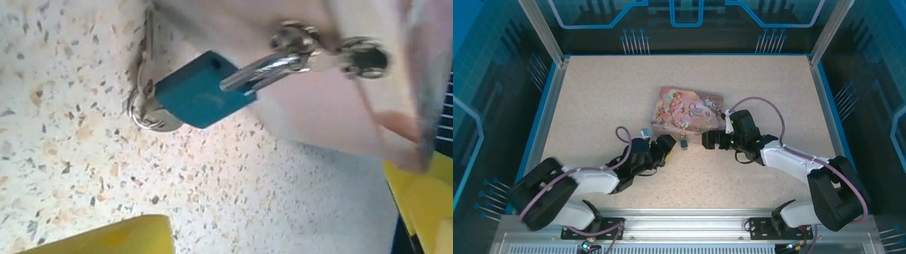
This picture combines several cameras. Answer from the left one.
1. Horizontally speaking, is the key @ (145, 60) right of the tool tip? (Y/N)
N
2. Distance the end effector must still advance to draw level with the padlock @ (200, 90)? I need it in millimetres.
61 millimetres
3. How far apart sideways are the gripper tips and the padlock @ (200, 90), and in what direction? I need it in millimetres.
Left 33 millimetres
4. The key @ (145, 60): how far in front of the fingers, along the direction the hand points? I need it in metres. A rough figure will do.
0.08 metres
